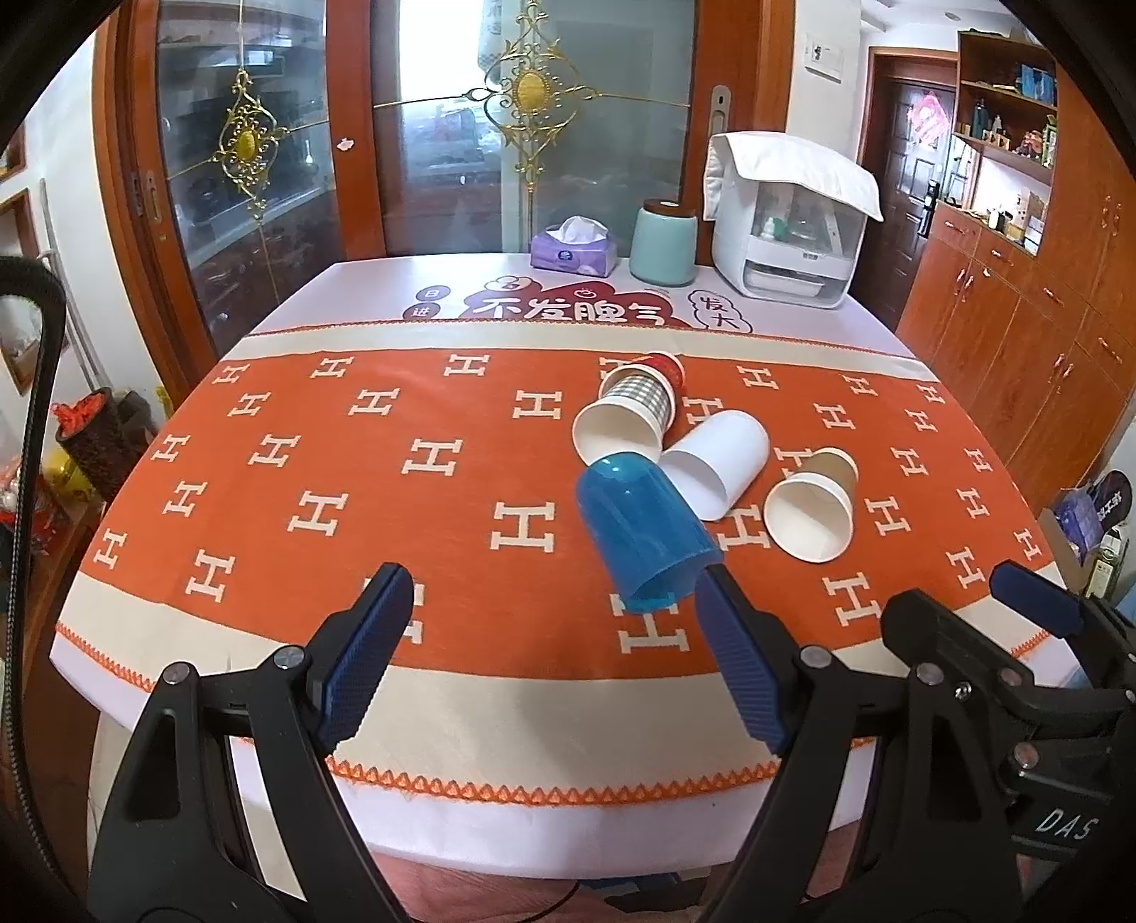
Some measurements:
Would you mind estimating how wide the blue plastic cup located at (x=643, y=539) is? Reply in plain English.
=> Something like 64 millimeters.
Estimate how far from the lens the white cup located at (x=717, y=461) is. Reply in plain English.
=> About 301 millimeters.
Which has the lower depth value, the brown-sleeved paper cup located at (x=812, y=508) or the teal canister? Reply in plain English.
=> The brown-sleeved paper cup is closest.
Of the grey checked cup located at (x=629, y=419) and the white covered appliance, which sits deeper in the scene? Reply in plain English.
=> The white covered appliance is further away.
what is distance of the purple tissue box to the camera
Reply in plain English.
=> That's 671 millimeters.
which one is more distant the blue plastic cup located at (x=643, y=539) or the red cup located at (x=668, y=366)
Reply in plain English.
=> The red cup, it's more distant.
